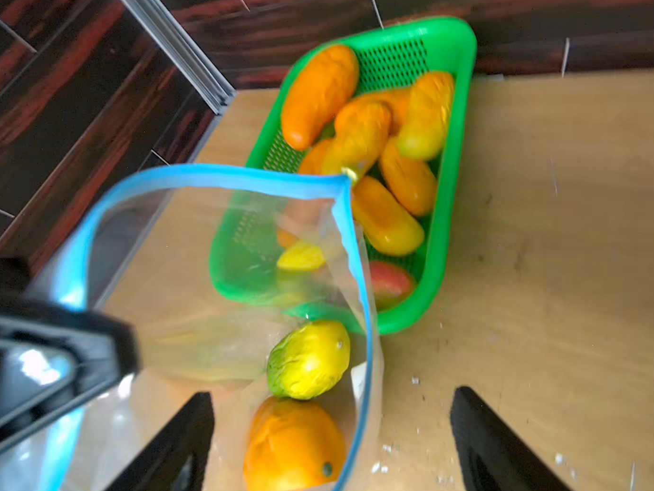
For a straight-on approach to the orange mango at pixel (293, 445), what lateral and vertical repositioning does the gripper need first (millimetres)? Answer in a sentence.
=> Aligning the claw with the orange mango at pixel (293, 445) in the end effector's frame takes 25 mm left and 162 mm down.
How far ahead of the fingertips, along the gripper's axis, is the orange mango at pixel (293, 445) (millimetres)? Answer in a sentence.
=> The approach-axis offset between the TCP and the orange mango at pixel (293, 445) is 86 mm.
